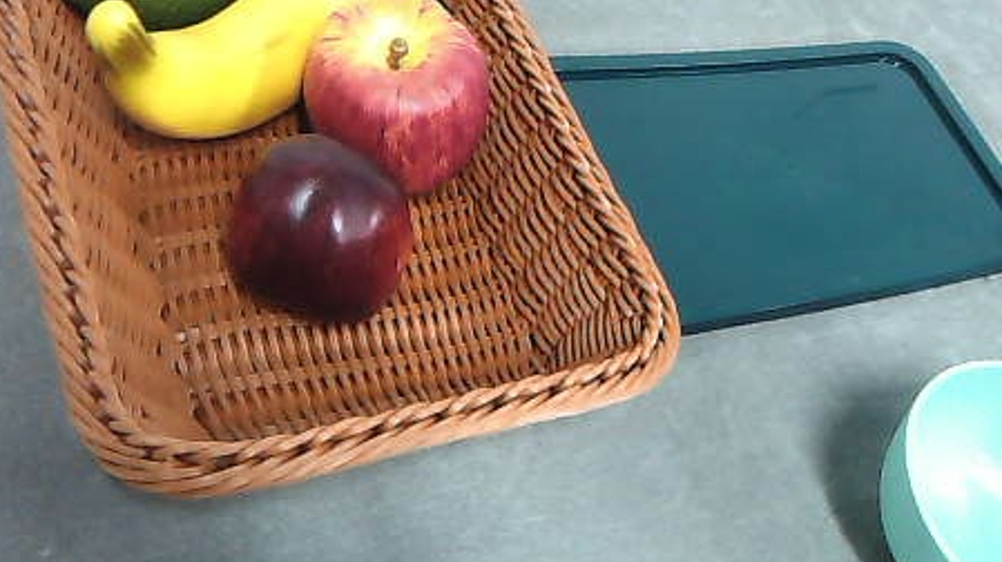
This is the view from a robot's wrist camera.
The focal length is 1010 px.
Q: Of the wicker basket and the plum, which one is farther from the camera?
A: The wicker basket
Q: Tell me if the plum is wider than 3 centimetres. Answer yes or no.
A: Yes
